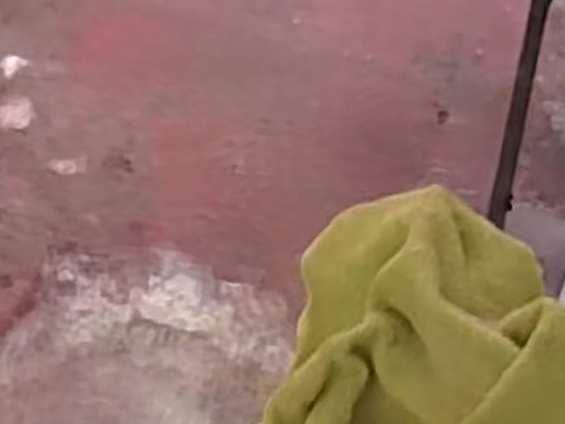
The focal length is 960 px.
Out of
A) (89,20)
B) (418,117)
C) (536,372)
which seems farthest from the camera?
(89,20)

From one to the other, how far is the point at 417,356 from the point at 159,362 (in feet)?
3.909

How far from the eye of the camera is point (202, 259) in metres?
1.641

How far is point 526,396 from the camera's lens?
362mm

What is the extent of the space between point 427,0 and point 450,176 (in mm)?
429

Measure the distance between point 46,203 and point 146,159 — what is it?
7.51 inches

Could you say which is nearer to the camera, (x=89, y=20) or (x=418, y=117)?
(x=418, y=117)

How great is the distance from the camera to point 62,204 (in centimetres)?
173.4

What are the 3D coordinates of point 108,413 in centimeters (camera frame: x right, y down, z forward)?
(-27.3, 31.8, 153.8)

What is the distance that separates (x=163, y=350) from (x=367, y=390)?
3.850 feet

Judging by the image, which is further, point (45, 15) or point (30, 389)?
point (45, 15)

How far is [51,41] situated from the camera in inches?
74.97

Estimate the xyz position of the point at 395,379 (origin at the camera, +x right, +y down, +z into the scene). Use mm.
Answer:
(51, 75, 428)

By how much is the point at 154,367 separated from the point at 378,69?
69.0 cm

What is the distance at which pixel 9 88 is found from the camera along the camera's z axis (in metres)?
1.872

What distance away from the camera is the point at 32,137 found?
1.806 metres

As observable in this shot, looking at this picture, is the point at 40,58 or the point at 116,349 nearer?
the point at 116,349

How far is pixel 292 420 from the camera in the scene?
18.13 inches

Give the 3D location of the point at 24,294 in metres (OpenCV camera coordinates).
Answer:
(-0.433, 0.139, 1.653)

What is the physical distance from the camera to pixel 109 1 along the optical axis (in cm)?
194.6

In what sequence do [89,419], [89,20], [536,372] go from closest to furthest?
[536,372], [89,419], [89,20]

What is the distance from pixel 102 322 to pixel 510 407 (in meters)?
1.311

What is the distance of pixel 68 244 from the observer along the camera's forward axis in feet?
5.548
